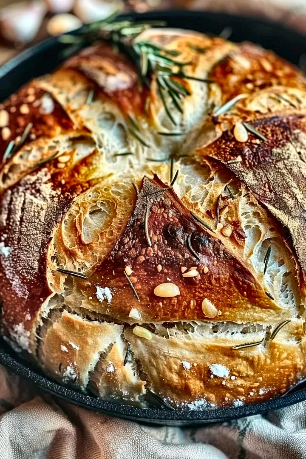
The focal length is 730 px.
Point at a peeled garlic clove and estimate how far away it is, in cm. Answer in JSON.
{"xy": [63, 24], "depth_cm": 59.3}
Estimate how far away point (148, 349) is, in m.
0.417
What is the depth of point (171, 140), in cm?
46.0
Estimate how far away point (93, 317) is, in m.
0.423
